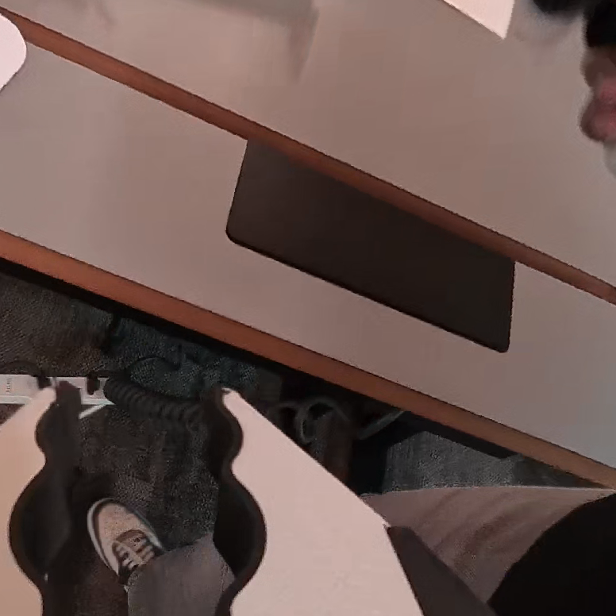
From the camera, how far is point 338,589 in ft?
0.267

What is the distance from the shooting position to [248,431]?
115 mm

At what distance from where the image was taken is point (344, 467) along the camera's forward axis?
134.8 cm

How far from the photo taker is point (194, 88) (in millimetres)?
554

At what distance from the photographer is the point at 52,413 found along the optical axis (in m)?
0.113

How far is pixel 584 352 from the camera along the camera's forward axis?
0.630 meters

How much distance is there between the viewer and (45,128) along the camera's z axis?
18.49 inches

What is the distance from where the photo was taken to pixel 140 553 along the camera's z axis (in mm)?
978

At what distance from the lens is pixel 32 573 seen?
74 mm
